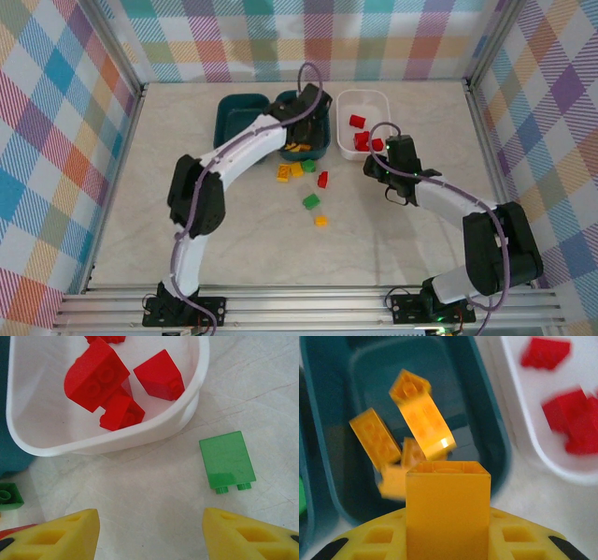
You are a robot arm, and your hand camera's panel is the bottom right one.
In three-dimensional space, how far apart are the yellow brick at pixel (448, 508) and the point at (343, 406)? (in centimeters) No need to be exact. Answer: 20 centimeters
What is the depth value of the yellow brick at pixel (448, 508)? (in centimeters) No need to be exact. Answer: 6 centimeters
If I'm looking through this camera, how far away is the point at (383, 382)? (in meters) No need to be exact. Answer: 0.24 meters
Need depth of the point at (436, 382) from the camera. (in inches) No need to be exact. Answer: 9 inches
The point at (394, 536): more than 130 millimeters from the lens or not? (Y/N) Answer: N
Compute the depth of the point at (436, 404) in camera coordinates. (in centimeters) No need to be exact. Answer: 23 centimeters
